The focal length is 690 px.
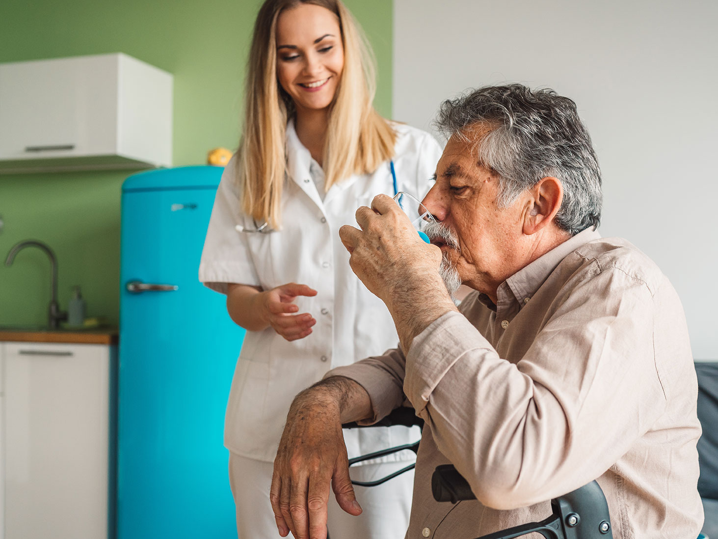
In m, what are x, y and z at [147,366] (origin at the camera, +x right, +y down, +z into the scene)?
(-0.84, 0.38, 2.76)

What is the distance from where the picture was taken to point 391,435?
138 centimetres

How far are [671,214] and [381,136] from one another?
1.70 metres

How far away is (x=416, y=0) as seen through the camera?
3.03 metres

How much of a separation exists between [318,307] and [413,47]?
6.38 feet

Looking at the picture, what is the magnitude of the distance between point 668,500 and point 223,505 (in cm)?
214

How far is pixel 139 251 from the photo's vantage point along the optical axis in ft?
9.23

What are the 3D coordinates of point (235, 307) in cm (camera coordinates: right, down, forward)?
(-26, 8, 148)

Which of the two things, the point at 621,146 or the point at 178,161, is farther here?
the point at 178,161

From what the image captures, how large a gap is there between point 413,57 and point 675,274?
1.43 metres

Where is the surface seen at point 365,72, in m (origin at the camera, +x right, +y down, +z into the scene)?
(0.02, -0.46, 1.62)

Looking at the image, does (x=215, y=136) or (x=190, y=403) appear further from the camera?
(x=215, y=136)

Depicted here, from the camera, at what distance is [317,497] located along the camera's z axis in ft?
3.04

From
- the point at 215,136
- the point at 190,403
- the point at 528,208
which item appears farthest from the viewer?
the point at 215,136

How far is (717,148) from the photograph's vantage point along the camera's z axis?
2.67m

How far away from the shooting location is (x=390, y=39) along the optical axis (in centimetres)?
307

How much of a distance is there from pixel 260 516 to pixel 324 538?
1.50 feet

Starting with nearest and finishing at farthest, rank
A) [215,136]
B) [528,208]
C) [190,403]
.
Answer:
[528,208], [190,403], [215,136]

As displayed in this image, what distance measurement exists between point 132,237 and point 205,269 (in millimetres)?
1433

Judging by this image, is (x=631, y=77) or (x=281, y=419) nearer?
(x=281, y=419)

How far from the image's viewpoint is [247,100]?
154 cm

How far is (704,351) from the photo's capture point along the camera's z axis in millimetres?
2676

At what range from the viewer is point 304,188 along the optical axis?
1.46m
